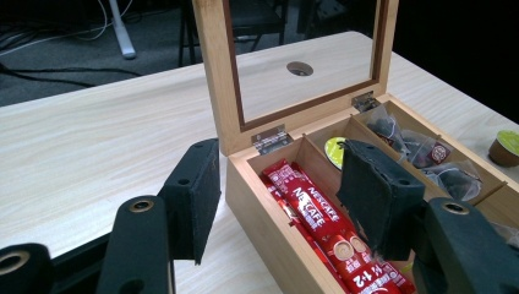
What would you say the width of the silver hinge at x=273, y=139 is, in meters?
0.020m
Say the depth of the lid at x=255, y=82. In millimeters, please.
233mm
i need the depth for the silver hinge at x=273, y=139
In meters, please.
0.254m
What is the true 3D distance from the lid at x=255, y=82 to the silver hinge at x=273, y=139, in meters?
0.056m
